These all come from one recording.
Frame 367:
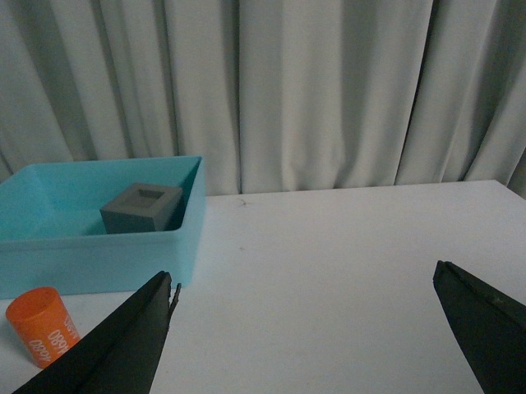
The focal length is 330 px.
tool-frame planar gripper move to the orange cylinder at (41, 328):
0.236 m to the left and 0.210 m down
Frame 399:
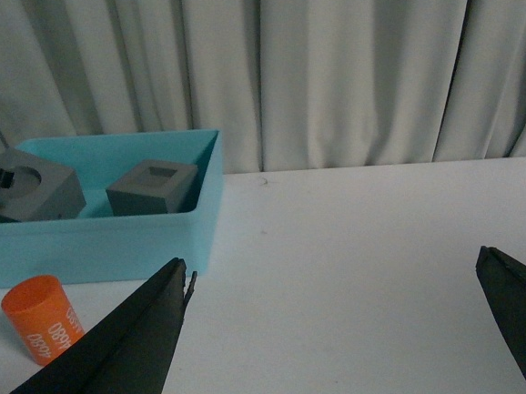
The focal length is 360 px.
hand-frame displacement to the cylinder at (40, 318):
0.236 m to the left, 0.206 m down and 0.146 m forward
